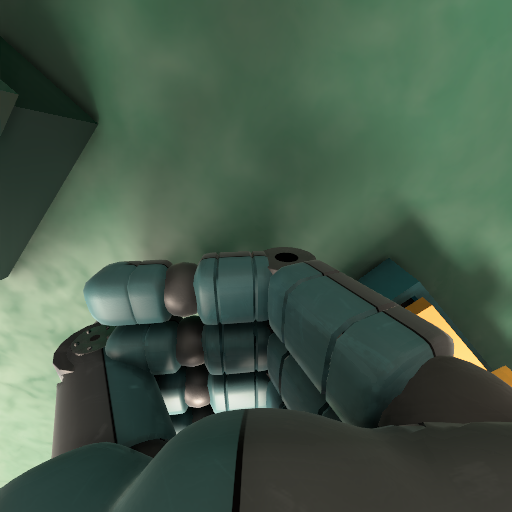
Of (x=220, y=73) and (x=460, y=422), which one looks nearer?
(x=460, y=422)

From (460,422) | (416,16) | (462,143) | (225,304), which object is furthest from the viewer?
(462,143)

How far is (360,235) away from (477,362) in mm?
107

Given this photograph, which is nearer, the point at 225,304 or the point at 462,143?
the point at 225,304

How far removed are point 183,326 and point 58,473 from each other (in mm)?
61

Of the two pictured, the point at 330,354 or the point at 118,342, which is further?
the point at 118,342

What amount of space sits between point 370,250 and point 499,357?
17.7 cm

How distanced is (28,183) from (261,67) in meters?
0.146

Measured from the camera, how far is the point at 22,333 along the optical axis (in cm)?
20.6

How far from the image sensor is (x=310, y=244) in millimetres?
165

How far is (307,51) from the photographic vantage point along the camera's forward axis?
12.0cm

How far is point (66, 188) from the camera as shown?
0.152 m

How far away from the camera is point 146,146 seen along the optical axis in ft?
0.460

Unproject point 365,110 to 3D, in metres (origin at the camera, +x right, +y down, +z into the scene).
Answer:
(0.065, -0.086, 0.130)

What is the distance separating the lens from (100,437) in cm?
6.5

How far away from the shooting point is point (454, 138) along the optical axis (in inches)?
5.32

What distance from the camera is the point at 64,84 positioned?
0.420 ft

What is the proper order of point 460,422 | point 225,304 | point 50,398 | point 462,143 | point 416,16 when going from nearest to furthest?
point 460,422 → point 225,304 → point 416,16 → point 462,143 → point 50,398

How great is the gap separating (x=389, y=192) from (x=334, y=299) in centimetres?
12.3

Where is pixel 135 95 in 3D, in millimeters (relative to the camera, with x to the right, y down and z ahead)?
(-71, -94, 130)

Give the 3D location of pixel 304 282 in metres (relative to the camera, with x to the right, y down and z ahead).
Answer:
(0.015, 0.008, 0.070)

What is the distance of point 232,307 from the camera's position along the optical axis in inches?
3.31

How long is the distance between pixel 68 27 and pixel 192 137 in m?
0.080
